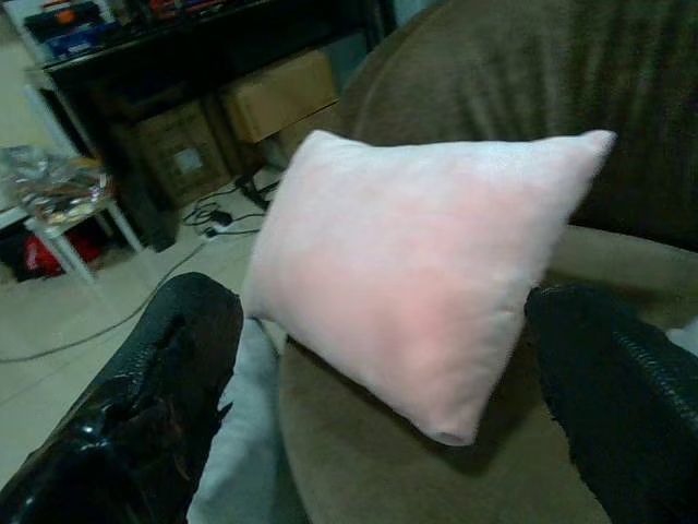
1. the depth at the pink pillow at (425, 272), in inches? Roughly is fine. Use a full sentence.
From the lens, the pink pillow at (425, 272) is about 14 inches away.
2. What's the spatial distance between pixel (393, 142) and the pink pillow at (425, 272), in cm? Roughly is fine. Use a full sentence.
The distance from pixel (393, 142) to the pink pillow at (425, 272) is 29 centimetres.
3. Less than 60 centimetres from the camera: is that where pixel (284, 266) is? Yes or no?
Yes.
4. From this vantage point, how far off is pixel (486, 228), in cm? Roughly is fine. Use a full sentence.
Pixel (486, 228) has a depth from the camera of 35 centimetres.
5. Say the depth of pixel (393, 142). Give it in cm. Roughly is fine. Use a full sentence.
Relative to the camera, pixel (393, 142) sits at a depth of 59 centimetres.
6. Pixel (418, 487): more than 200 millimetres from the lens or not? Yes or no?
Yes.
